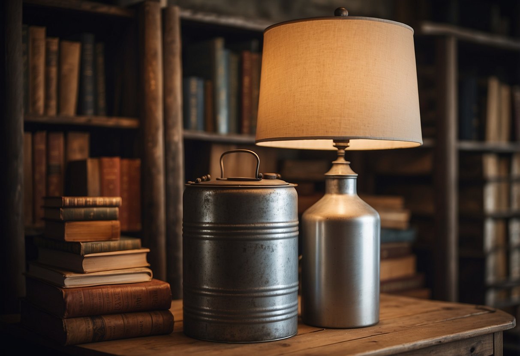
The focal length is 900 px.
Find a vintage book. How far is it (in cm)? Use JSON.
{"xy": [96, 324], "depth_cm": 158.8}
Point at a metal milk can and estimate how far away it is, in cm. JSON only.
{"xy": [240, 258], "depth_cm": 157.2}
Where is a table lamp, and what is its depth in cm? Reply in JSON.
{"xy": [341, 117], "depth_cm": 161.1}
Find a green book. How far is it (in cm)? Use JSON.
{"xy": [89, 245], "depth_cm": 164.9}
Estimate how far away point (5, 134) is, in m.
1.841
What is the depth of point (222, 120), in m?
2.162
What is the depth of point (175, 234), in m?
2.066
